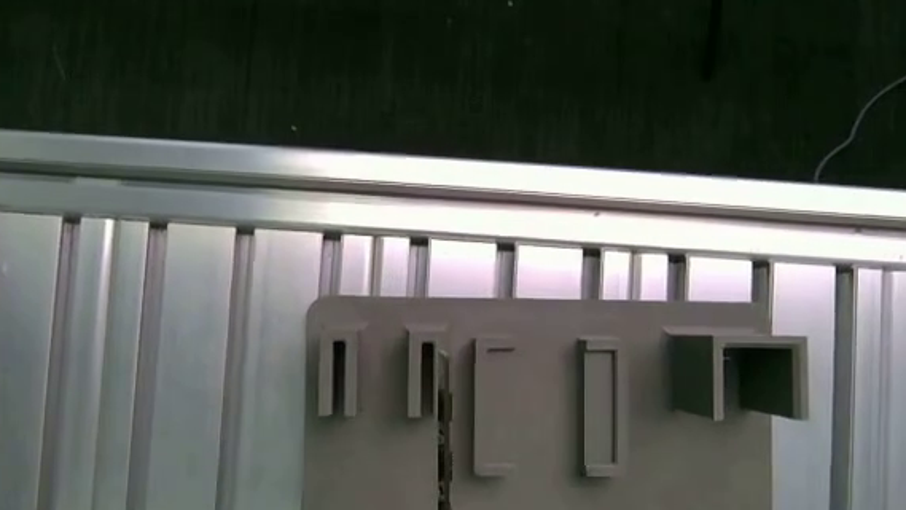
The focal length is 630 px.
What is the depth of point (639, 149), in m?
1.10
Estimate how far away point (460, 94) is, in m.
1.09
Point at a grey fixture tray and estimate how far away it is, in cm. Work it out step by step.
Position in the image: (613, 423)
Edges: (305, 472), (771, 485)
Size in the image = sqrt((771 - 305)**2 + (485 - 472)**2) = 466 px
Physical size ~ 20.7 cm
Distance from the camera = focal length * physical size / size in the image = 630 * 20.7 / 466 = 28.0 cm
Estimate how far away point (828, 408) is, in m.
0.29
